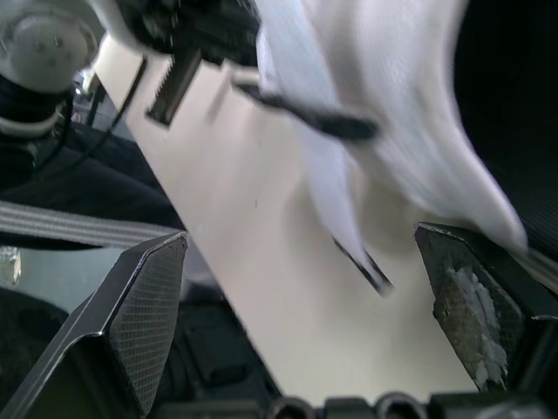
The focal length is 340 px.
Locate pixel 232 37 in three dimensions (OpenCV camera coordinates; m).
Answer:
(-0.021, -0.077, 0.147)

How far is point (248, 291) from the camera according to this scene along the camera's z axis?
17.5cm

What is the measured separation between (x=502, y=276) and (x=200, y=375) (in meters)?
0.270

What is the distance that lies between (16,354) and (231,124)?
18.9cm

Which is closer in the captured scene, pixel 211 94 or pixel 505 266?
pixel 505 266

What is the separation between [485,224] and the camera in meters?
0.071

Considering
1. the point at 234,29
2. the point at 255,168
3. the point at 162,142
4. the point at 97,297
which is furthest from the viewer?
the point at 162,142

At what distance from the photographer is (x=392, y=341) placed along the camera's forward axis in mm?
119

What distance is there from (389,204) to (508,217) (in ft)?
0.186

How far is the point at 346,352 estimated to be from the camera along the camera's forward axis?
0.131 metres

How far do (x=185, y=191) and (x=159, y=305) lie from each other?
161 mm

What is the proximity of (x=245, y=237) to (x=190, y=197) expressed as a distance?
0.064 metres

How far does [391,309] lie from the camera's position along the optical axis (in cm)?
12.1

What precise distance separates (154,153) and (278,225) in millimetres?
147

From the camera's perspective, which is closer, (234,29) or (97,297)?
(97,297)

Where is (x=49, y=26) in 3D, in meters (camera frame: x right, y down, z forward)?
(-0.137, -0.111, 0.197)

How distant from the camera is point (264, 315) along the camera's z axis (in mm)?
164

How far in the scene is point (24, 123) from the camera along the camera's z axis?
9.92 inches

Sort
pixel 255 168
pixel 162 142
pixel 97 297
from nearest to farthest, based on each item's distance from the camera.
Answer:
pixel 97 297 → pixel 255 168 → pixel 162 142

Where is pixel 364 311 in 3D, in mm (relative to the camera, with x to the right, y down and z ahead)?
(32, 37, 128)

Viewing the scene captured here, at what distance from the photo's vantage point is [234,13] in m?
0.143

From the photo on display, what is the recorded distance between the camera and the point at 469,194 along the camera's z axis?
72 millimetres

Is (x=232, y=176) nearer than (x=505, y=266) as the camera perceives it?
No
